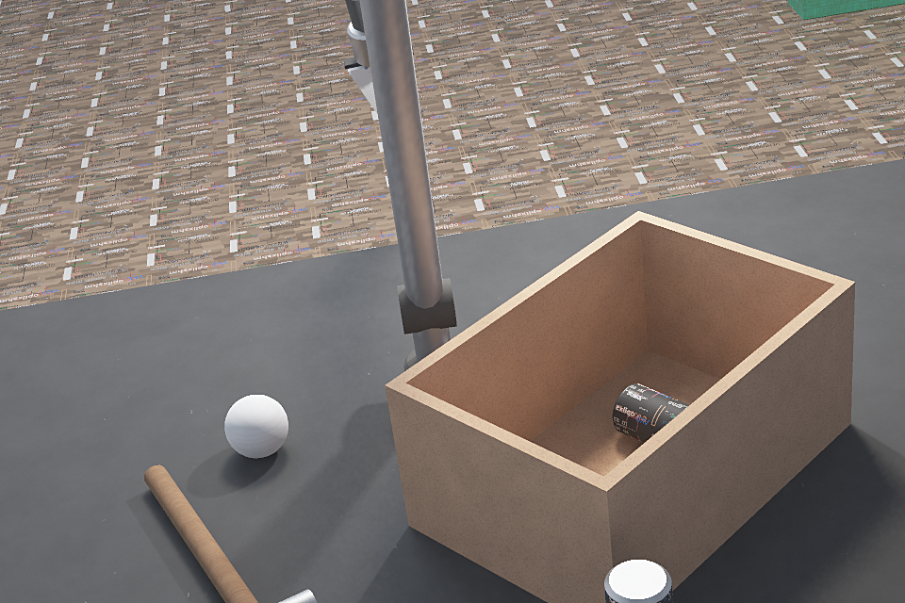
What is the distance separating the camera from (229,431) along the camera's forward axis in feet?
5.21

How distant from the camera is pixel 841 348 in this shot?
1484mm

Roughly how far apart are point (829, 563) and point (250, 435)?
1.935ft

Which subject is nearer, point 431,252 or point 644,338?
point 431,252

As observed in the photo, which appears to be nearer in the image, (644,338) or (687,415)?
(687,415)

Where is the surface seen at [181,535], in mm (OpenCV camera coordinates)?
(-266, 230, 1504)

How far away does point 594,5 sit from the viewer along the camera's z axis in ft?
15.44

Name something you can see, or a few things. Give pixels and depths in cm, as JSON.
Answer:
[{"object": "ball", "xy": [256, 426], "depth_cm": 157.7}]

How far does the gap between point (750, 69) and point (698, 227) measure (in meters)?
2.40

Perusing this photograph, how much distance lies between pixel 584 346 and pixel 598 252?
10.3cm

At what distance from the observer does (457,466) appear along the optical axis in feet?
4.55

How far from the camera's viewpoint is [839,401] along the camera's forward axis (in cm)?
151.8

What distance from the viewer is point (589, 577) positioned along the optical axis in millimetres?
1321

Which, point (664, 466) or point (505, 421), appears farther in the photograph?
point (505, 421)

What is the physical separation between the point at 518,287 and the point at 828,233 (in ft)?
1.26

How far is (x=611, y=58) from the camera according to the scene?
4355mm

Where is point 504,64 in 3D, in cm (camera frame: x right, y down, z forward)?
(15.1, -68.2, 440.7)

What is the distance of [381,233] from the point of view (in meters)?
3.66
